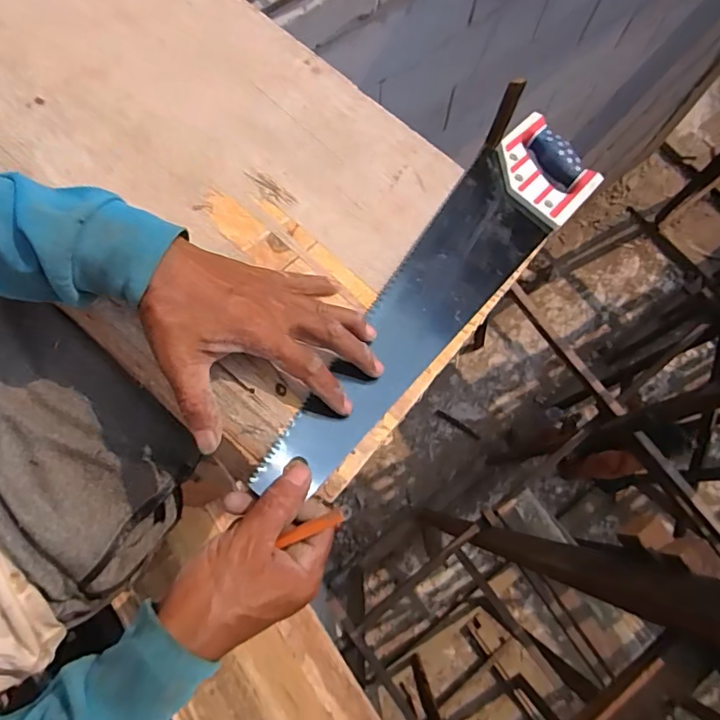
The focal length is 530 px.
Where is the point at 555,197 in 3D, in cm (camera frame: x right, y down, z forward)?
(20.6, -17.2, 55.3)

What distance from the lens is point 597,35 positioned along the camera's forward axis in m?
1.82

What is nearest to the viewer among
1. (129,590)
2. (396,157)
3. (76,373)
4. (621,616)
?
(76,373)

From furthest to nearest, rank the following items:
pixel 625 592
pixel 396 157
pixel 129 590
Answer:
pixel 625 592, pixel 396 157, pixel 129 590

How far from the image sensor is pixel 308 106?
524 mm

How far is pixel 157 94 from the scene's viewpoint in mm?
485

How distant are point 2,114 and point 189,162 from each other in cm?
14.8

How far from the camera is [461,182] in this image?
0.53m

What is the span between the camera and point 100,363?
16.61 inches

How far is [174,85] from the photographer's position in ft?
1.62

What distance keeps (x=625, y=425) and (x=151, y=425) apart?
5.897 ft

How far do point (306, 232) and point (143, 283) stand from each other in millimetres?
167

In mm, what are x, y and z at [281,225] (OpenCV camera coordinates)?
(-67, -115, 448)

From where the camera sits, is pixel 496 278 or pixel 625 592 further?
pixel 625 592

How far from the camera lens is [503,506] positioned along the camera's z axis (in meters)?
1.90

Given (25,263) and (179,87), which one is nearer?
(25,263)

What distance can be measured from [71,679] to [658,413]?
176.0cm

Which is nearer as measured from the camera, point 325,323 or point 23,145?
point 325,323

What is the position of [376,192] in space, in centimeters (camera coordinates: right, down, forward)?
(1.6, -15.8, 49.5)

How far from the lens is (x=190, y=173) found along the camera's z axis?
1.461 ft

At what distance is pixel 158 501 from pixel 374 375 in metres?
0.20

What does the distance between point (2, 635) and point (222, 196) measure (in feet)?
1.21

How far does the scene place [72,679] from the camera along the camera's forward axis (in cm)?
29.9
